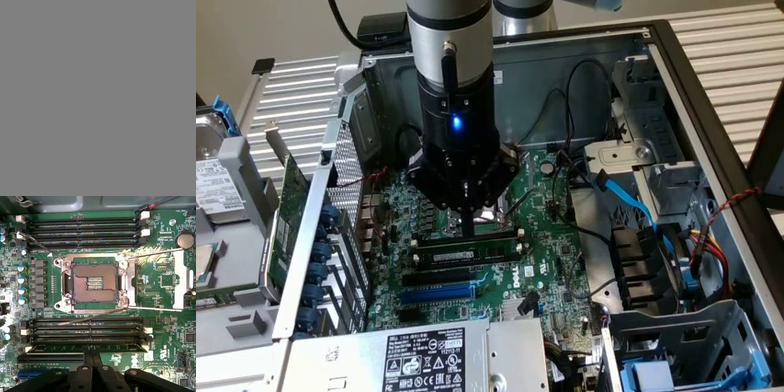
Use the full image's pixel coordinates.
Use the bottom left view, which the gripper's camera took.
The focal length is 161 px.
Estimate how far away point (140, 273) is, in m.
0.204
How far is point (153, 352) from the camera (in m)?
0.205
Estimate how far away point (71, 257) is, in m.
0.205
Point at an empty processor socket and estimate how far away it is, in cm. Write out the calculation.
Position in the image: (95, 282)
Endpoints: (72, 283), (117, 283)
Apparent size = 117 − 72 = 45 px
Physical size ≈ 5.6 cm
Distance = focal length × physical size ÷ apparent size = 161 × 5.6 ÷ 45 = 20.0 cm
